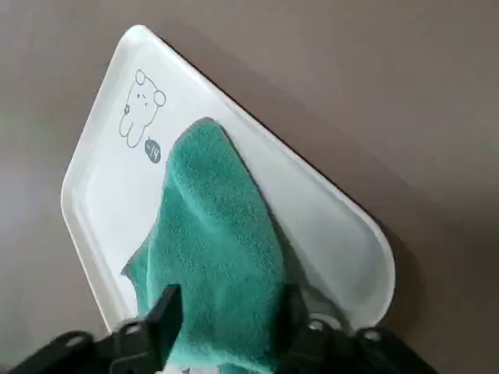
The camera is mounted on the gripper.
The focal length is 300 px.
sideways offset of the green cloth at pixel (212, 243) from fingertips (centimeters; use signs: + is right): -1.3
the green cloth offset from the fingertips along pointing direction (centimeters): 1.4
